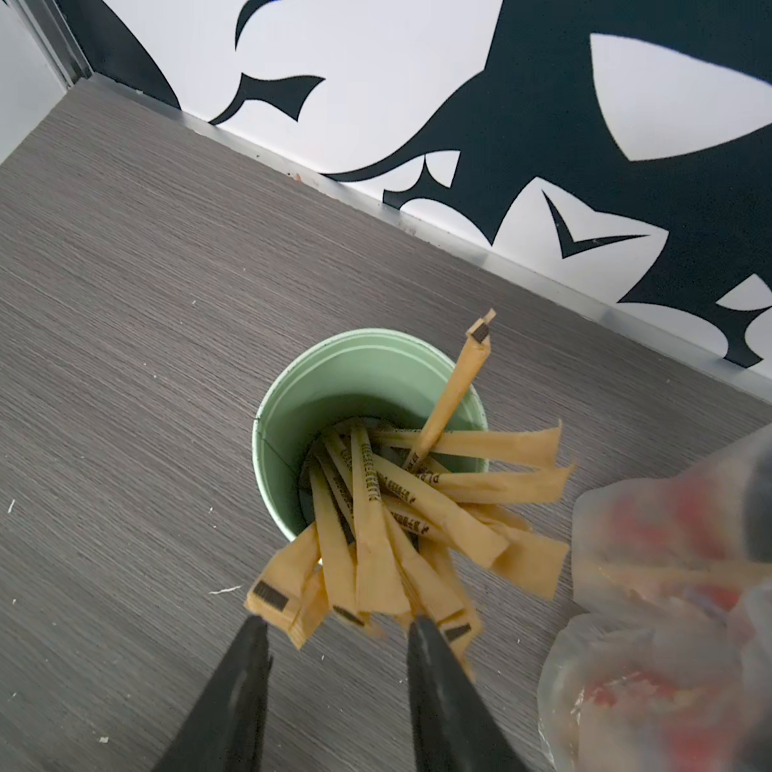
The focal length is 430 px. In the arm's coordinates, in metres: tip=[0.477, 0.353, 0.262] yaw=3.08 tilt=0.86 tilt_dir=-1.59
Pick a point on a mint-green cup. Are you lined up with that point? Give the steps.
Mint-green cup: at (370, 374)
Where the gripper would land if lowered vertically: (353, 622)
Error right in the image ≈ 0.006 m
Error up in the image ≈ 0.110 m
Image right, in the arm's axes = (cos(yaw), sin(yaw)) = (cos(3.08), sin(3.08)) = (-0.998, 0.062)
Image up, in the arm's axes = (-sin(yaw), cos(yaw)) = (-0.062, -0.998)
Move = error right * image right + error up * image up = 0.006 * (-0.998, 0.062) + 0.110 * (-0.062, -0.998) = (-0.013, -0.109) m
Target = tip + move = (0.477, 0.353) + (-0.013, -0.109) = (0.464, 0.244) m
Distance to move = sqrt((-0.013)^2 + (-0.109)^2) = 0.110 m
Lined up (within 0.02 m)? 0.110 >= 0.02, so no
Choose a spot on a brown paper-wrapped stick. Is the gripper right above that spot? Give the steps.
Brown paper-wrapped stick: at (477, 347)
Where the gripper would land if lowered vertically: (353, 622)
Error right in the image ≈ 0.049 m
Error up in the image ≈ 0.090 m
Image right, in the arm's axes = (cos(yaw), sin(yaw)) = (cos(3.08), sin(3.08)) = (-0.998, 0.062)
Image up, in the arm's axes = (-sin(yaw), cos(yaw)) = (-0.062, -0.998)
Move = error right * image right + error up * image up = 0.049 * (-0.998, 0.062) + 0.090 * (-0.062, -0.998) = (-0.054, -0.087) m
Target = tip + move = (0.477, 0.353) + (-0.054, -0.087) = (0.423, 0.266) m
Distance to move = sqrt((-0.054)^2 + (-0.087)^2) = 0.102 m
Lined up (within 0.02 m)? 0.102 >= 0.02, so no
